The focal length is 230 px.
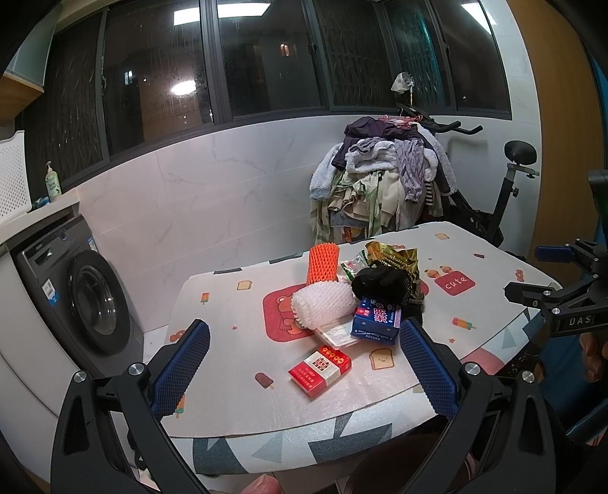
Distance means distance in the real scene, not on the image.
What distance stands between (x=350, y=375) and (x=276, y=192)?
1.122 meters

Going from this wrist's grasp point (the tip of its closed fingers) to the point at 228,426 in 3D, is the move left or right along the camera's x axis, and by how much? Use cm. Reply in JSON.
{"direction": "left", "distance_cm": 11.1}

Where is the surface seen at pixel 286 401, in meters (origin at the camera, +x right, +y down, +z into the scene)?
(-0.024, 0.230, 0.310)

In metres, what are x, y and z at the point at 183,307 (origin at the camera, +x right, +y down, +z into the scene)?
(-0.317, 0.146, 0.556)

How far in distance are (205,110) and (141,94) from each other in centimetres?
44.1

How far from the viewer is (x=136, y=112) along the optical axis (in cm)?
91.3

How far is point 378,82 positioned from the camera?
5.046 ft

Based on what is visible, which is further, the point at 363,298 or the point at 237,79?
the point at 237,79

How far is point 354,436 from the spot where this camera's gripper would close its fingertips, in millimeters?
256

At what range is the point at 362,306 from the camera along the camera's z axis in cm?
39.2

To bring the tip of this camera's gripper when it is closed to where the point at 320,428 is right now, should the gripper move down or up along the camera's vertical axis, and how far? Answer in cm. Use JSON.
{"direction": "down", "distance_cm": 21.3}

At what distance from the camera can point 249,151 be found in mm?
1144

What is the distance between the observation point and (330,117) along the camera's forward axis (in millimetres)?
1260

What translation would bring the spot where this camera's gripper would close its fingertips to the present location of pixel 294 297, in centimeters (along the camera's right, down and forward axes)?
(-1.2, 4.0, 25.6)

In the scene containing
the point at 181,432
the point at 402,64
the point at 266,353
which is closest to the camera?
the point at 181,432

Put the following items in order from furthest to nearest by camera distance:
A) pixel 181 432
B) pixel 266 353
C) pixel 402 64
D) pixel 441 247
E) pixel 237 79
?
1. pixel 402 64
2. pixel 237 79
3. pixel 441 247
4. pixel 266 353
5. pixel 181 432

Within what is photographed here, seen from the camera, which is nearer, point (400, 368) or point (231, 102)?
point (400, 368)

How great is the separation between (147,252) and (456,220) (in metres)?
1.792

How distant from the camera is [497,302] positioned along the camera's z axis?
37.7 cm

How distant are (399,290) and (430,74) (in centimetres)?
201.9

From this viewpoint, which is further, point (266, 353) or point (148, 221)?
point (148, 221)

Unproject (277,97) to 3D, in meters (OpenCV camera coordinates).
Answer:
(-0.158, -0.993, 1.263)

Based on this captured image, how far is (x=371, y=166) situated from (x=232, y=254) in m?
0.879

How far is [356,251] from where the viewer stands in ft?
2.311

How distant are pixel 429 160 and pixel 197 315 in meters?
1.078

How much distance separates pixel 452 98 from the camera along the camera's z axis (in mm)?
1180

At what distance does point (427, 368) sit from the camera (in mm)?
78
